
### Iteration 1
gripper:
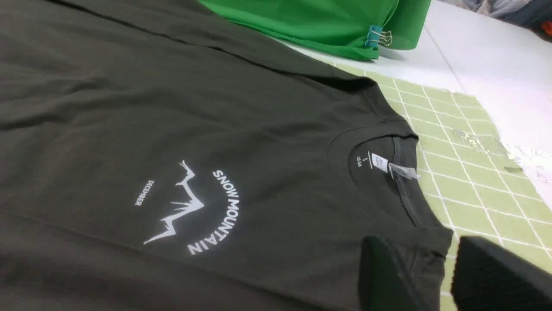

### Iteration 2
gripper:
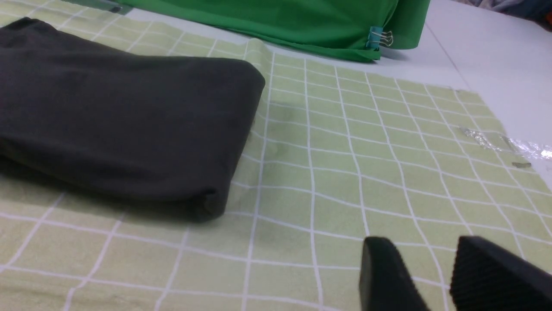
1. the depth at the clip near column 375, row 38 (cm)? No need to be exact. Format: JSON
{"value_cm": 63}
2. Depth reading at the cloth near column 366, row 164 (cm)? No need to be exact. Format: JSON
{"value_cm": 41}
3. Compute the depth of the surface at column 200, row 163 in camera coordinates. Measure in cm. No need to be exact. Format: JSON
{"value_cm": 31}
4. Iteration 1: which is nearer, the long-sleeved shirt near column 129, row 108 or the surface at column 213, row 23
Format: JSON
{"value": "long-sleeved shirt near column 129, row 108"}
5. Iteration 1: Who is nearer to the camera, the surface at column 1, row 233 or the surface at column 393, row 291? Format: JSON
{"value": "surface at column 393, row 291"}
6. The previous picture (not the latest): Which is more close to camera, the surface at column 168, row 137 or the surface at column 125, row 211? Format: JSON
{"value": "surface at column 125, row 211"}
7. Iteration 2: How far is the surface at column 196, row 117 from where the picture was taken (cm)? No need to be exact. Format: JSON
{"value_cm": 35}
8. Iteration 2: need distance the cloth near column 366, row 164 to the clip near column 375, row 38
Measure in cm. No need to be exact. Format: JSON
{"value_cm": 30}
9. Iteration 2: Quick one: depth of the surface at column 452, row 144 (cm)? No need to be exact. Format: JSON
{"value_cm": 49}
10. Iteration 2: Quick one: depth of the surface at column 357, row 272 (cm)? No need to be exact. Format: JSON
{"value_cm": 30}
